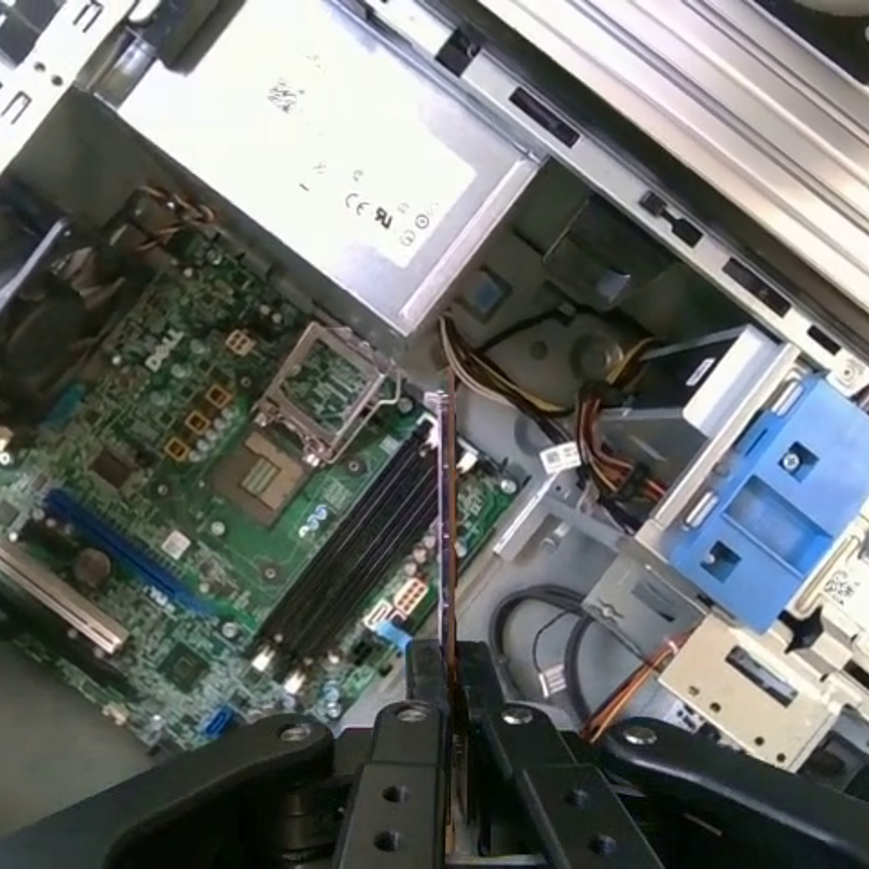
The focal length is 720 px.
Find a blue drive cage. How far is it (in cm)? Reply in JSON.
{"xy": [810, 462], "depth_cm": 24.5}
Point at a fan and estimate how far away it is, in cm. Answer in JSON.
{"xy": [862, 35], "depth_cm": 39.1}
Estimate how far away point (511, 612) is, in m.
0.411
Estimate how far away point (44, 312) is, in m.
0.279
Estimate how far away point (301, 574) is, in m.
0.389
